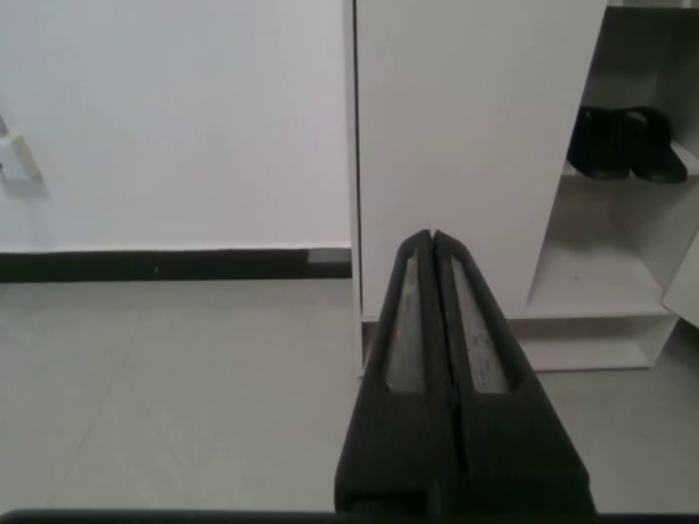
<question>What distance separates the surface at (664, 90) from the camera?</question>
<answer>669mm.</answer>
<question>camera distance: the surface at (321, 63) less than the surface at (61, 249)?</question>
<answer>Yes.</answer>
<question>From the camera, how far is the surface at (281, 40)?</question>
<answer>680mm.</answer>
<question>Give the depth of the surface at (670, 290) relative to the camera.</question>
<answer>632mm.</answer>
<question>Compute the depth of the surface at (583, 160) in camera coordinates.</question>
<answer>574mm.</answer>
